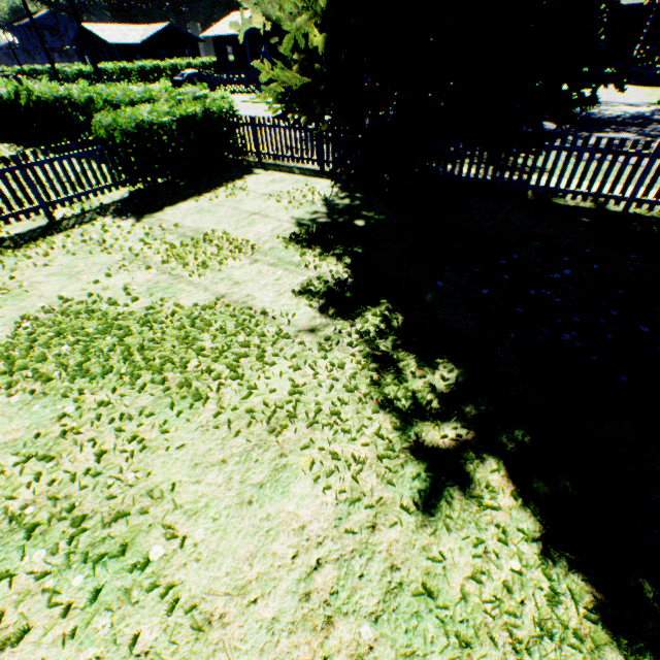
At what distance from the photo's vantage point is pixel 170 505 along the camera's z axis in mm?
2711

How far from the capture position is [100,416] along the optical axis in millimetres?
3389

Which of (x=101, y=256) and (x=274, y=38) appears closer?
(x=274, y=38)

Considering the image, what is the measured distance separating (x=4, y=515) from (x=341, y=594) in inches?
110

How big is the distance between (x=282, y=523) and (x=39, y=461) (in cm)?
238

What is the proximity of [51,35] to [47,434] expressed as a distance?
107m

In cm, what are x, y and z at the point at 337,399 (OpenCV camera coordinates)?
(8, 73, 346)

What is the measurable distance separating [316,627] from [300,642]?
0.12 meters

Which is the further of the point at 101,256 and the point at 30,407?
the point at 101,256

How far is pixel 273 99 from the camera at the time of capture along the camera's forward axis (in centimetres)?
644

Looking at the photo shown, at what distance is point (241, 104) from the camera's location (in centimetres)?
2369

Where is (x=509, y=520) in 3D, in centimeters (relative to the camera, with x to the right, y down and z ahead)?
(138, 146, 254)

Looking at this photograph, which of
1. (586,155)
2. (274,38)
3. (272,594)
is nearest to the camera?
(272,594)

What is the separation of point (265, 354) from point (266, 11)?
5025 mm

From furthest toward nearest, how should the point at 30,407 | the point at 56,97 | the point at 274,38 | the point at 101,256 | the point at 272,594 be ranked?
the point at 56,97
the point at 101,256
the point at 274,38
the point at 30,407
the point at 272,594

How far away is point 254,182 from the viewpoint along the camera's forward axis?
9.40 meters

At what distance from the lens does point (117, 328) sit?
4.42 meters

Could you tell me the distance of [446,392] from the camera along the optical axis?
3488 millimetres

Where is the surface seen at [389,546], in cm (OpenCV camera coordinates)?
(44, 159, 244)

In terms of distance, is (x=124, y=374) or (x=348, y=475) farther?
(x=124, y=374)

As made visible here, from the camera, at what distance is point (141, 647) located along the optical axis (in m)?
2.07

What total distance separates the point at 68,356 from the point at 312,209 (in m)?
5.49

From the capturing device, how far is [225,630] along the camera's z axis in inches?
83.1
